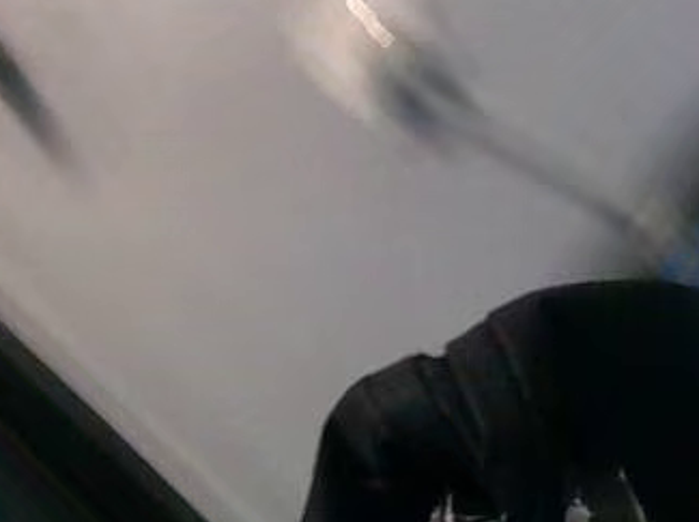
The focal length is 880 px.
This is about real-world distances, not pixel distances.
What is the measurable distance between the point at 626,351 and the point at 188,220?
21.45 inches

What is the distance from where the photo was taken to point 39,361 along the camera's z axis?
0.614 m

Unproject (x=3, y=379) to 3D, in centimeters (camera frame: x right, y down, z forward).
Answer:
(-22.9, 7.9, 59.6)

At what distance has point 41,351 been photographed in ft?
2.060

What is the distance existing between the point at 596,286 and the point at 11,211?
63.5 centimetres

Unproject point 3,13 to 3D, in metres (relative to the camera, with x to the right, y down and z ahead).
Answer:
(-0.250, -0.178, 0.680)

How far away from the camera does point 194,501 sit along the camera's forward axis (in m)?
0.584

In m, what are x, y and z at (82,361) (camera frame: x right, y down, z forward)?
(-0.192, 0.074, 0.647)

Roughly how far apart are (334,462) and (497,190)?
0.461 meters

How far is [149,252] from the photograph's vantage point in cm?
63.7

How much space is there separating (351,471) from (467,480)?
0.014 meters

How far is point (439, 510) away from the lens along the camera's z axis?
91 millimetres

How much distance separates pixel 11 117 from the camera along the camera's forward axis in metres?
0.679

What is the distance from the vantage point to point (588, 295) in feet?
0.347

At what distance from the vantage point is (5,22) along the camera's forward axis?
2.229 feet

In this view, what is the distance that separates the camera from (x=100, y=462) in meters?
0.572
